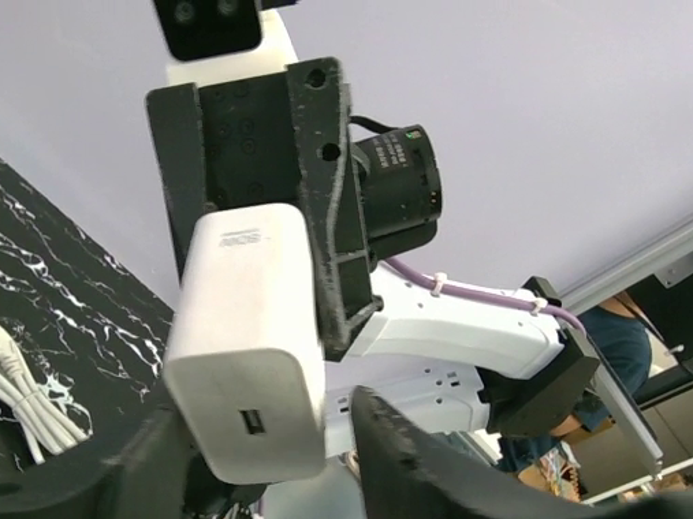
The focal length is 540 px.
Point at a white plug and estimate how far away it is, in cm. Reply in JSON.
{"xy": [245, 369], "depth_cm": 11.4}
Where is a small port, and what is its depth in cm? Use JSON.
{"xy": [252, 417], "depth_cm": 12.5}
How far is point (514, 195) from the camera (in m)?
0.718
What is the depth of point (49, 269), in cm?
61.7
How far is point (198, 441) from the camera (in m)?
0.131
